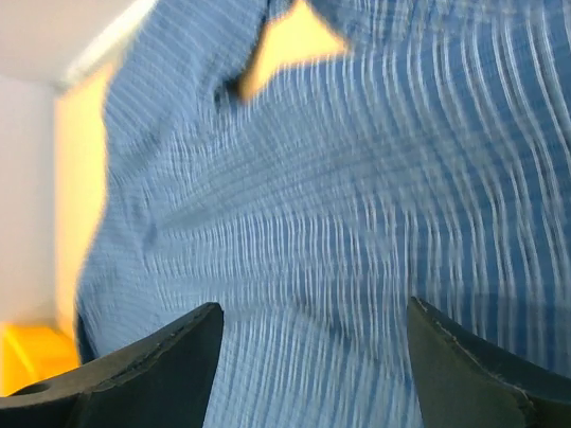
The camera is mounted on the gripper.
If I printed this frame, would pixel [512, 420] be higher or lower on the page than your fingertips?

In the frame, pixel [512, 420] appears lower than the fingertips.

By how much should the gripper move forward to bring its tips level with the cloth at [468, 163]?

1.9 in or so.

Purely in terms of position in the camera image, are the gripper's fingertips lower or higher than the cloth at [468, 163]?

The gripper's fingertips are lower in the camera image.

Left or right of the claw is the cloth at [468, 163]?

I'm going with right.

